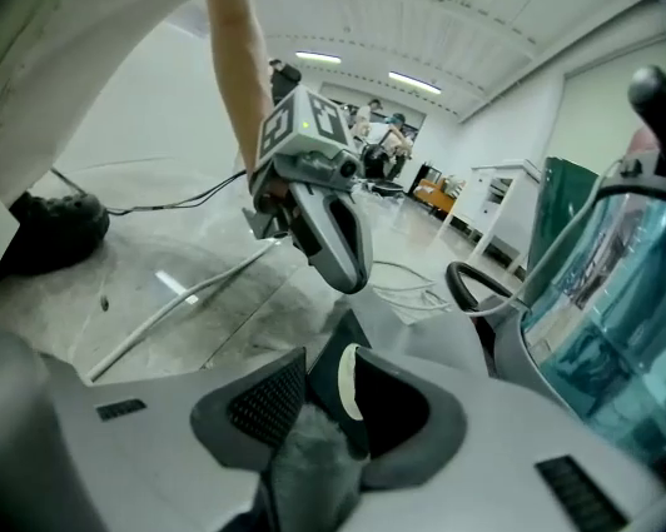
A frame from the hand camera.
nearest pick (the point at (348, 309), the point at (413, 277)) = point at (348, 309)
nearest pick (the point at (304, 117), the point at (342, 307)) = point at (304, 117)
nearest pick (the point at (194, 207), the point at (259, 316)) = point at (259, 316)
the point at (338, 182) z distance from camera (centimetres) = 19
